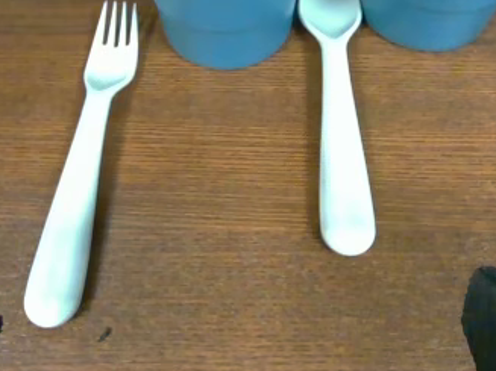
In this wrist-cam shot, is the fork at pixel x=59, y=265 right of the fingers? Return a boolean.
false
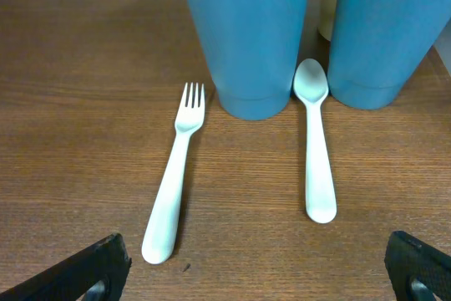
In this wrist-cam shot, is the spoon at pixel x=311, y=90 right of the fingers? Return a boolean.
true
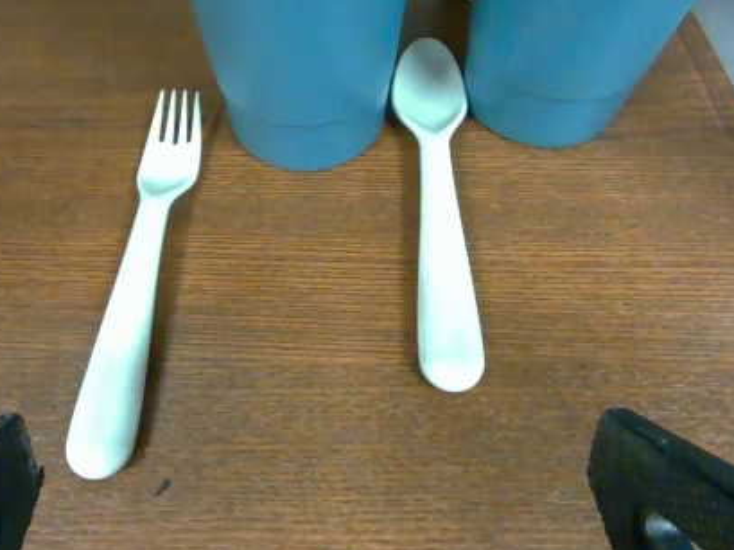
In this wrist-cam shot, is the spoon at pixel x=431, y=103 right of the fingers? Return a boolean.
true
